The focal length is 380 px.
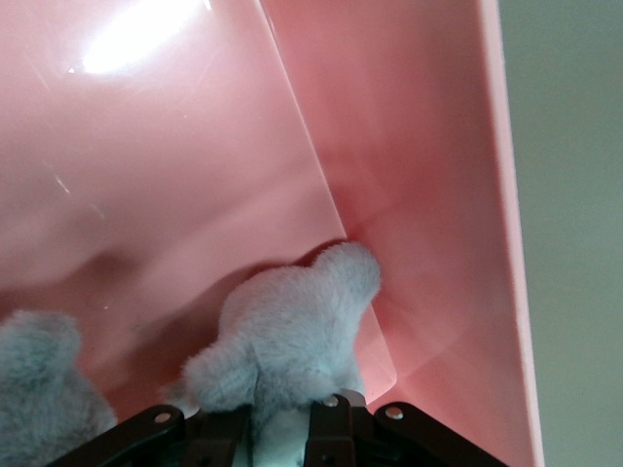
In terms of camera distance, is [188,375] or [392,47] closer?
[392,47]

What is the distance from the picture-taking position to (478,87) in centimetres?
7.8

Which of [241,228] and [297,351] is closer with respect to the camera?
[297,351]

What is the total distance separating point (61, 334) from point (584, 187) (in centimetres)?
29.2

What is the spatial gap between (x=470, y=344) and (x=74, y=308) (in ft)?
0.499

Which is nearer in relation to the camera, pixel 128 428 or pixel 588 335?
pixel 128 428

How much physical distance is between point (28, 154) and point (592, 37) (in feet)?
0.886

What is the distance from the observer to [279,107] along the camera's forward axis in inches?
6.01

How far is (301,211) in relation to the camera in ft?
0.568

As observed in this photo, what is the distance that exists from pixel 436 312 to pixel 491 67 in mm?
84

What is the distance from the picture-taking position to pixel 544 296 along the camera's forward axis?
26.9 cm

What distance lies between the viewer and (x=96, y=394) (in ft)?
0.433

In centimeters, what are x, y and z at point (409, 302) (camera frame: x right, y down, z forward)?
(4.0, 2.8, 15.6)

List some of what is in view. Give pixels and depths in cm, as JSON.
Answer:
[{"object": "grey plush toy", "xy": [287, 341], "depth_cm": 11.8}]

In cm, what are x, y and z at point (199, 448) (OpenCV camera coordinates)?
(-2.7, 5.1, 9.0)

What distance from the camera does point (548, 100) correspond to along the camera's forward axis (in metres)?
0.205

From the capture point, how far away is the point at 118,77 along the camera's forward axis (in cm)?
12.9

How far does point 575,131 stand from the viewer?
22.2cm
